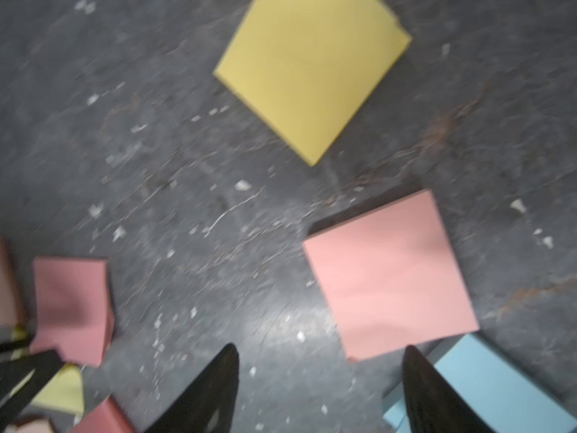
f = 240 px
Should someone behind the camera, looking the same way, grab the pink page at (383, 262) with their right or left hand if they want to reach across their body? left
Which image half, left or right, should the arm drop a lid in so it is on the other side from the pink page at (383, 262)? left
